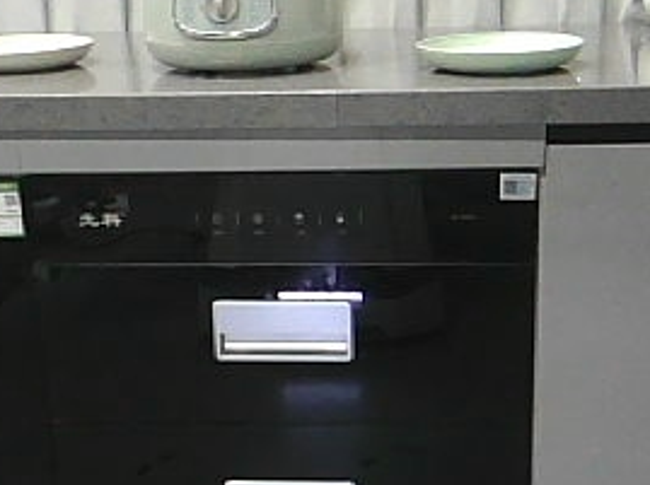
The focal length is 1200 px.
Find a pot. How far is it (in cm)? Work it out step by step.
Position in the image: (262, 10)
Endpoints: (144, 13), (340, 10)
Size in the image = √((340 - 144)² + (13 - 10)²) = 196 px
Real size ≈ 22.9 cm
Depth = focal length × real size / size in the image = 1200 × 22.9 / 196 = 140.2 cm
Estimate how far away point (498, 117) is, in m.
1.273
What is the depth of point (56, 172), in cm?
134.9
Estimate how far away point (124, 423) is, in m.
1.456
